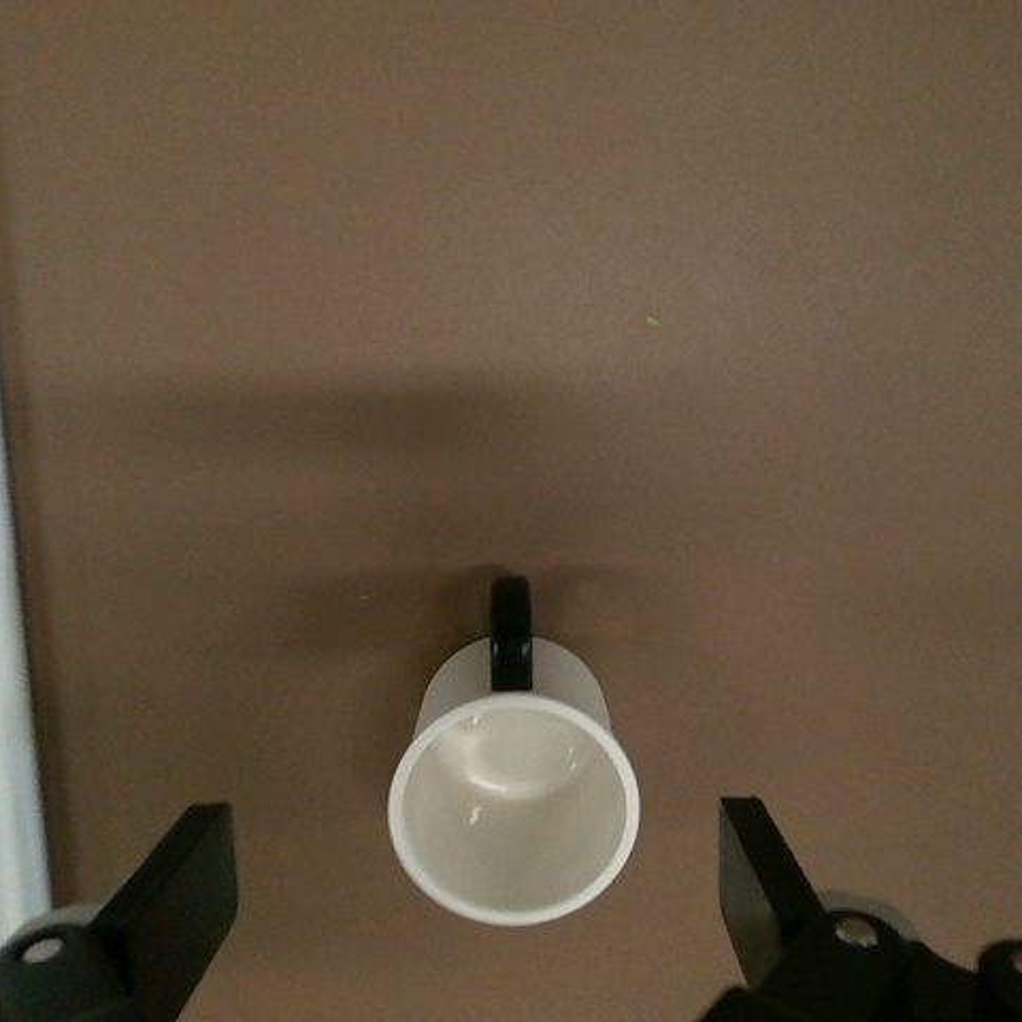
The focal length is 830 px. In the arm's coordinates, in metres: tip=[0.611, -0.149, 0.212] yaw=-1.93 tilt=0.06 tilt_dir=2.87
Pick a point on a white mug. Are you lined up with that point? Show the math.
White mug: at (516, 799)
Going straight down, the gripper lands at: (500, 558)
Error right in the picture ~ 0.005 m
Error up in the picture ~ -0.120 m
Picture right, in the arm's axes = (cos(yaw), sin(yaw)) = (cos(-1.93), sin(-1.93)) = (-0.352, -0.936)
Picture up, in the arm's axes = (-sin(yaw), cos(yaw)) = (0.936, -0.352)
Move = error right * picture right + error up * picture up = 0.005 * (-0.352, -0.936) + (-0.120) * (0.936, -0.352) = (-0.114, 0.038) m
Target = tip + move = (0.611, -0.149) + (-0.114, 0.038) = (0.497, -0.111) m
Distance to move = sqrt((-0.114)**2 + 0.038**2) = 0.120 m
Lined up (within 0.02 m)? 0.120 >= 0.02, so no
